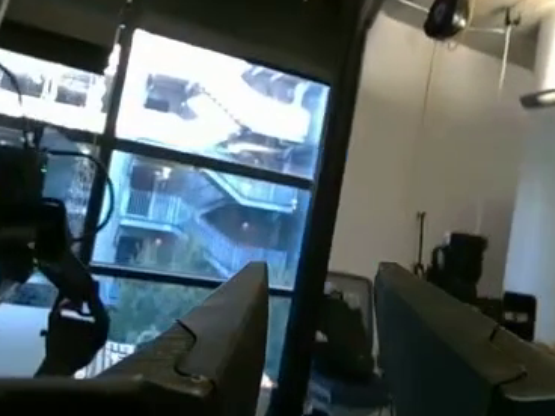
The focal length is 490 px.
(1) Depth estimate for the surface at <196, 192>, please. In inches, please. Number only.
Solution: 137.5
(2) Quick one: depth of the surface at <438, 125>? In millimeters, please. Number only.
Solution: 3509
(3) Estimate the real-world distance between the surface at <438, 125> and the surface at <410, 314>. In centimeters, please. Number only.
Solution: 366.4
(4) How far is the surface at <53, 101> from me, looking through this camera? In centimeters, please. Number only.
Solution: 305.4
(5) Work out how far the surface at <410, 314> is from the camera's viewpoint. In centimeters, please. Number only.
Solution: 8.1
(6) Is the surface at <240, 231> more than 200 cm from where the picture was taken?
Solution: yes
